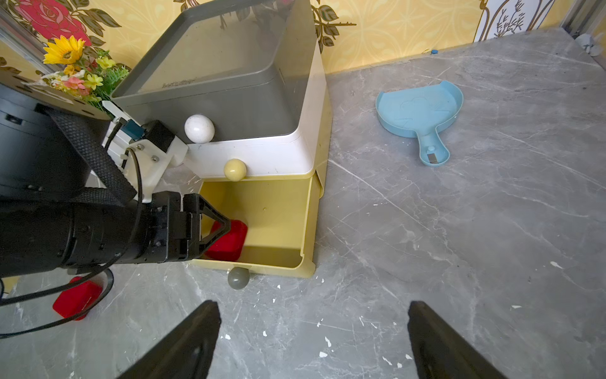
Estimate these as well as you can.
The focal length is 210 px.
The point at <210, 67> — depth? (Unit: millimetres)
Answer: Depth: 226 mm.
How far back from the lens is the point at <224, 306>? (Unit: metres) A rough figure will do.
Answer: That's 0.31 m.
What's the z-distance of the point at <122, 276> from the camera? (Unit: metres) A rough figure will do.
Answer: 0.38 m from the camera.
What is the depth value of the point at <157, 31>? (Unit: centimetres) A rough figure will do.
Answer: Maybe 50 cm.
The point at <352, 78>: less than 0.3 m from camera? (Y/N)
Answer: N
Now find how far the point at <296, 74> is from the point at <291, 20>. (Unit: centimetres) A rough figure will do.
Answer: I'd say 5 cm.
